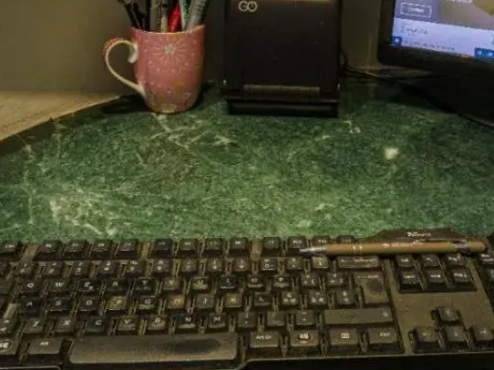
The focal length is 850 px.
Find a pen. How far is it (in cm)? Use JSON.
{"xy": [395, 247], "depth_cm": 59.4}
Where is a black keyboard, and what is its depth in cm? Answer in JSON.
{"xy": [264, 313], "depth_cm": 53.1}
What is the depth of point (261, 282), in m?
0.56
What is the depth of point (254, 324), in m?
0.52
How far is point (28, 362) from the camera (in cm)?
49.2
